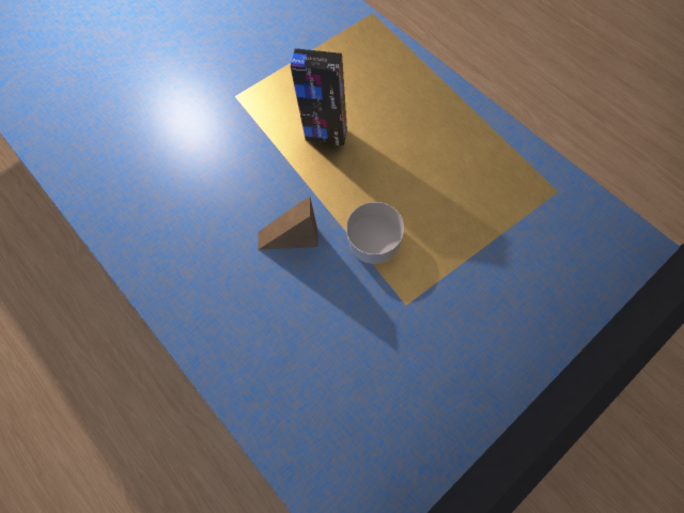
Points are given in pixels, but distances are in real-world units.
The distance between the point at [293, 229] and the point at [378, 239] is 19.8 centimeters.
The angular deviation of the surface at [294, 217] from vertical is 40 deg.
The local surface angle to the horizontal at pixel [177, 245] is 0 deg.
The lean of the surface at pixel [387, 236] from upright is 90 deg.
